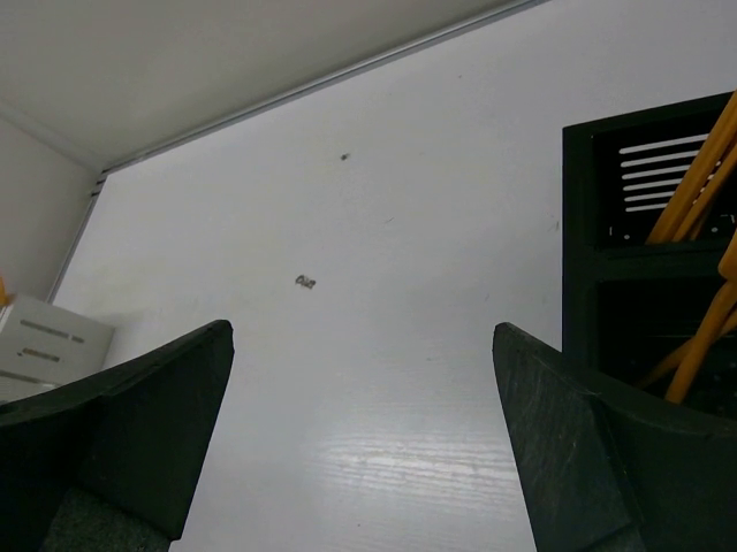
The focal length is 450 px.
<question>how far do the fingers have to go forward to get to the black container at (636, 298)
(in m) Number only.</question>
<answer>0.053</answer>
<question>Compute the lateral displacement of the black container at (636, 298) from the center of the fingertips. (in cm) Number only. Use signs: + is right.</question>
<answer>13.4</answer>
